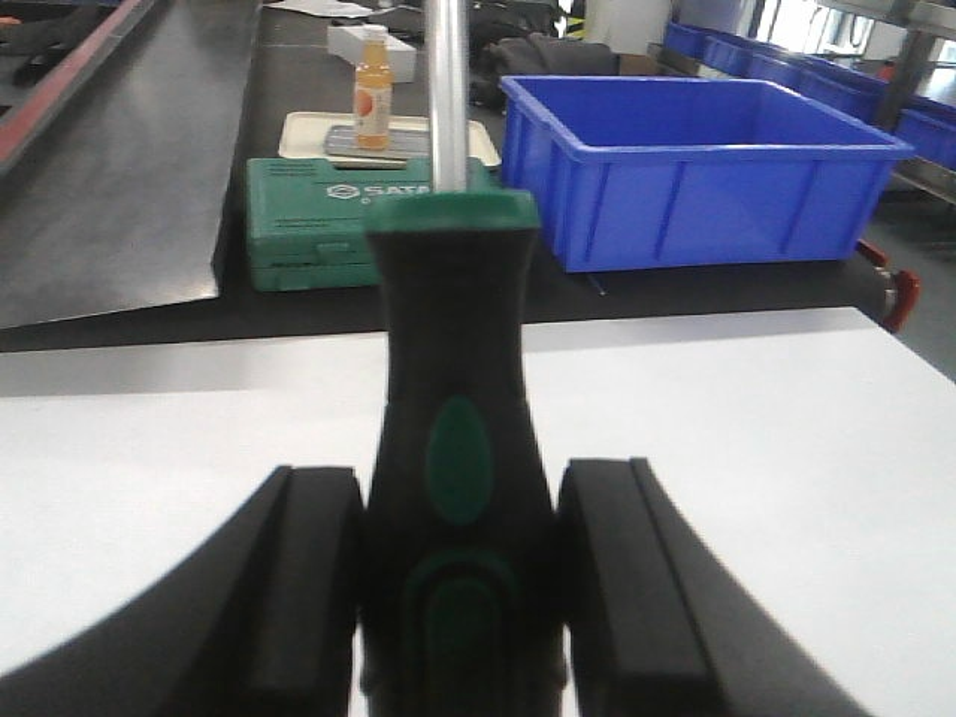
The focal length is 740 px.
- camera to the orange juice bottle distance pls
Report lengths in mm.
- ~1243 mm
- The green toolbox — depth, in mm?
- ~879 mm
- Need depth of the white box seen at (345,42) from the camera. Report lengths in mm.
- ~1823 mm
